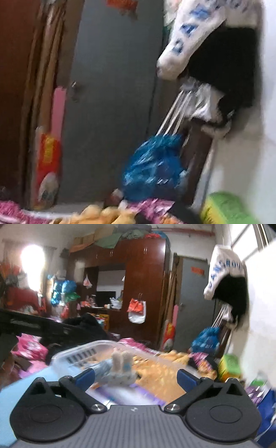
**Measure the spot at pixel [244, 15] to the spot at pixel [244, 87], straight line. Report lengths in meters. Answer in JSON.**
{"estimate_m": 0.4}

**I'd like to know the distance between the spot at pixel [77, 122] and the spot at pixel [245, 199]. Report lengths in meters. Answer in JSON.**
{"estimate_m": 1.6}

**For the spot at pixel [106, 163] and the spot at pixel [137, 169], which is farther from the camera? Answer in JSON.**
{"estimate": "spot at pixel [106, 163]"}

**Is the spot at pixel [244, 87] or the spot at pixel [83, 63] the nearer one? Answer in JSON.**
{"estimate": "spot at pixel [244, 87]"}

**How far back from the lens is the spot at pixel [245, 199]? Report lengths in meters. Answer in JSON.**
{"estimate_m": 1.3}

